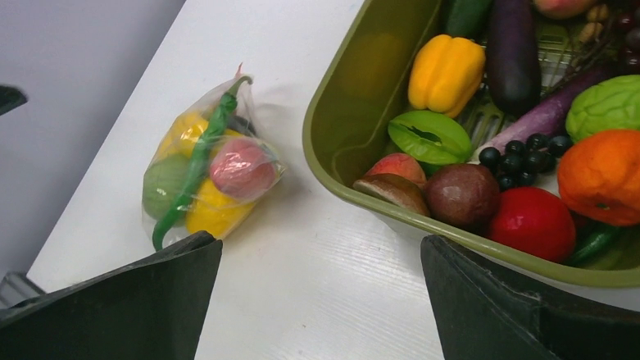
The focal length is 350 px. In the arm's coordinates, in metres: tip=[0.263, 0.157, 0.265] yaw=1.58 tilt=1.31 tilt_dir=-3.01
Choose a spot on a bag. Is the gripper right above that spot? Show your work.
Bag: at (215, 168)
Spot straight below the gripper: (423, 305)
Error right in the image ≈ -0.210 m
Error up in the image ≈ 0.155 m
Image right, in the arm's axes = (cos(yaw), sin(yaw)) = (cos(1.58), sin(1.58)) = (-0.009, 1.000)
Image up, in the arm's axes = (-sin(yaw), cos(yaw)) = (-1.000, -0.009)
Move = error right × image right + error up × image up = -0.210 × (-0.009, 1.000) + 0.155 × (-1.000, -0.009) = (-0.153, -0.211) m
Goal = tip + move = (0.263, 0.157) + (-0.153, -0.211) = (0.110, -0.054) m
Length of the move = √((-0.153)² + (-0.211)²) = 0.261 m
Lined up (within 0.02 m)? 0.261 ≥ 0.02, so no
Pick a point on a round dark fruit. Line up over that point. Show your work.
Round dark fruit: at (515, 148)
Spot straight below the gripper: (423, 305)
Error right in the image ≈ 0.107 m
Error up in the image ≈ 0.127 m
Image right, in the arm's axes = (cos(yaw), sin(yaw)) = (cos(1.58), sin(1.58)) = (-0.009, 1.000)
Image up, in the arm's axes = (-sin(yaw), cos(yaw)) = (-1.000, -0.009)
Move = error right × image right + error up × image up = 0.107 × (-0.009, 1.000) + 0.127 × (-1.000, -0.009) = (-0.128, 0.106) m
Goal = tip + move = (0.263, 0.157) + (-0.128, 0.106) = (0.135, 0.263) m
Length of the move = √((-0.128)² + 0.106²) = 0.166 m
Lined up already (within 0.02 m)? 0.166 ≥ 0.02, so no
